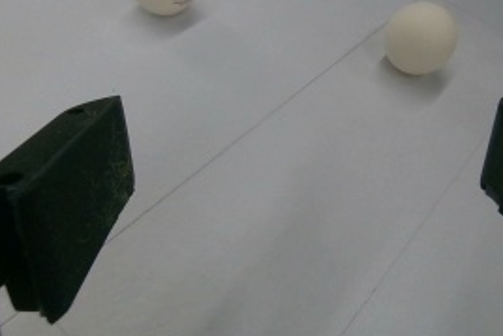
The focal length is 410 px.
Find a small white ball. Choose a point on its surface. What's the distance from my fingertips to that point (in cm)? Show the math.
Where the fingertips would meet: pixel (299, 134), depth ≈ 10.8 cm
Small white ball: pixel (421, 32), depth ≈ 21.6 cm
Ahead = object depth - fingertip depth = 21.6 - 10.8 = 10.8 cm
Right of the fingertips ≈ 7.0 cm
Down from the fingertips ≈ -5.9 cm
Straight-line distance = sqrt(ahead^2 + right^2 + down^2) = sqrt(10.8^2 + 7.0^2 + (-5.9)^2) = 14.2 cm
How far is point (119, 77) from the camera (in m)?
0.219
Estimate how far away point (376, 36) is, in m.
0.264
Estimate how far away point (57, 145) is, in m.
0.073
